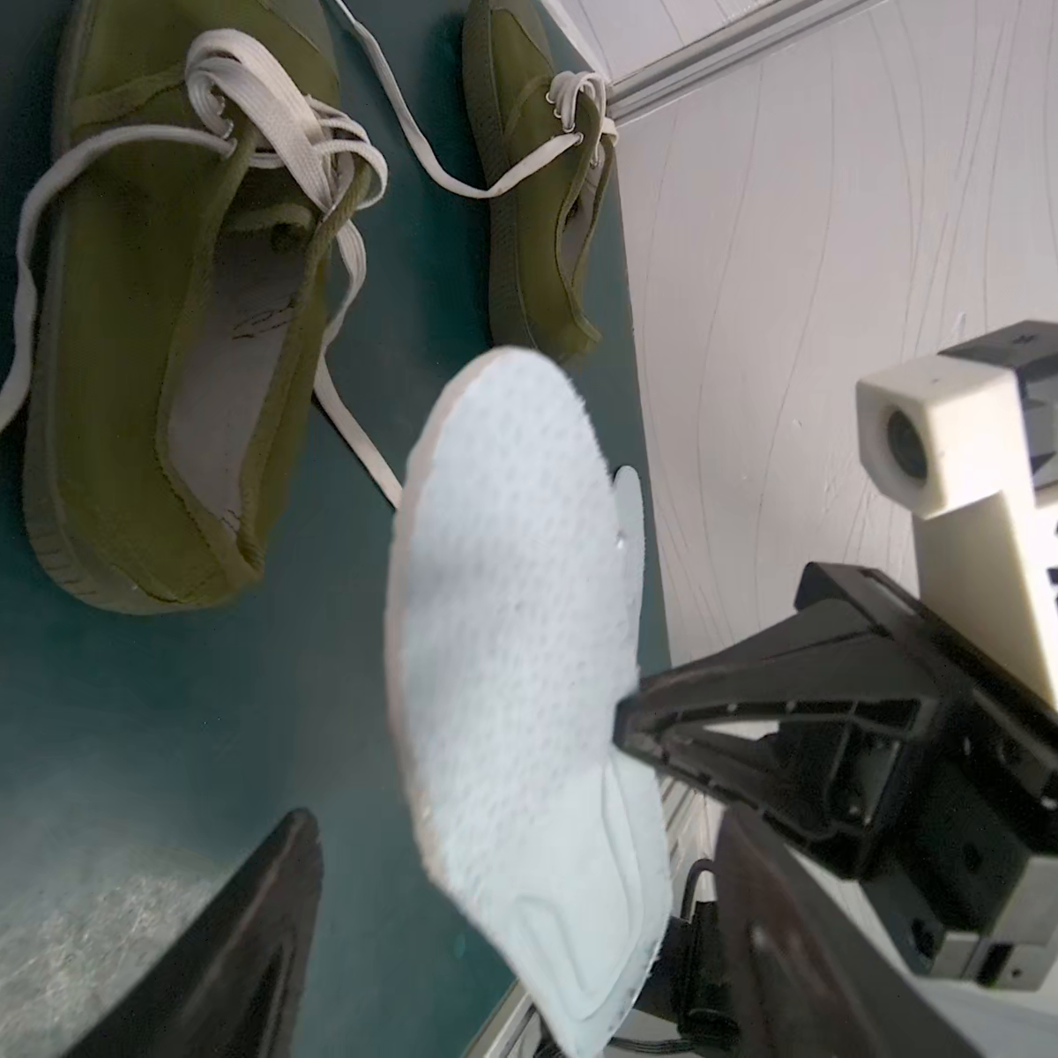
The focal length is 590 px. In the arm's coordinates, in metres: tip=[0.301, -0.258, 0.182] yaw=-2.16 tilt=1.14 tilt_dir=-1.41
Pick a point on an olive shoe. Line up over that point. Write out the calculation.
Olive shoe: pixel (169, 366)
Where the gripper would land: (414, 827)
Offset right in the picture ≈ -0.003 m
Offset up in the picture ≈ 0.106 m
Picture right, in the arm's axes = (cos(yaw), sin(yaw)) = (cos(-2.16), sin(-2.16)) = (-0.556, -0.831)
Picture up, in the arm's axes = (-sin(yaw), cos(yaw)) = (0.831, -0.556)
Move = offset right × picture right + offset up × picture up = -0.003 × (-0.556, -0.831) + 0.106 × (0.831, -0.556) = (0.090, -0.056) m
New position = tip + move = (0.301, -0.258) + (0.090, -0.056) = (0.391, -0.314) m
Length of the move = √(0.090² + (-0.056)²) = 0.106 m
Lined up already (within 0.02 m)? 0.106 ≥ 0.02, so no
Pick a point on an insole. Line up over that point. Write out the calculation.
Insole: pixel (517, 642)
Where the gripper would land: (414, 827)
Offset right in the picture ≈ 0.020 m
Offset up in the picture ≈ 0.031 m
Picture right, in the arm's axes = (cos(yaw), sin(yaw)) = (cos(-2.16), sin(-2.16)) = (-0.556, -0.831)
Picture up, in the arm's axes = (-sin(yaw), cos(yaw)) = (0.831, -0.556)
Move = offset right × picture right + offset up × picture up = 0.020 × (-0.556, -0.831) + 0.031 × (0.831, -0.556) = (0.015, -0.034) m
New position = tip + move = (0.301, -0.258) + (0.015, -0.034) = (0.316, -0.292) m
Length of the move = √(0.015² + (-0.034)²) = 0.037 m
Lined up already (within 0.02 m)? 0.037 ≥ 0.02, so no
